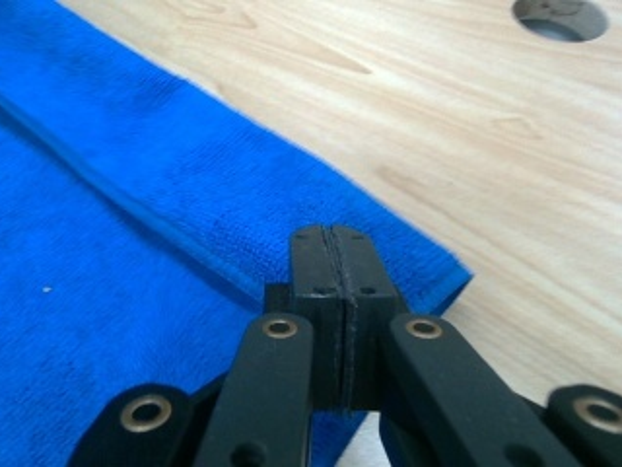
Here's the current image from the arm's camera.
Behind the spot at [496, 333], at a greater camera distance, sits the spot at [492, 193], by 31 mm.
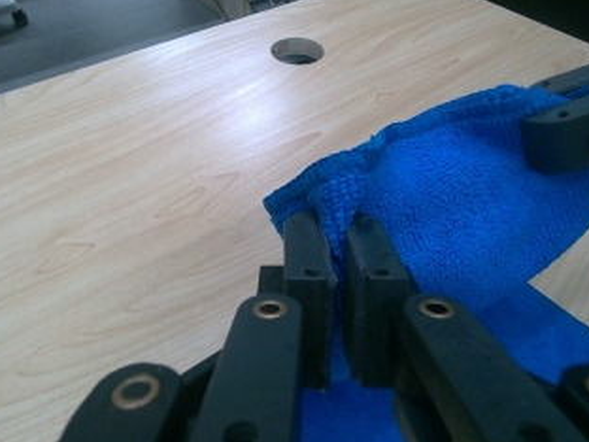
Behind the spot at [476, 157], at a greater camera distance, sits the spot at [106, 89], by 207 mm.
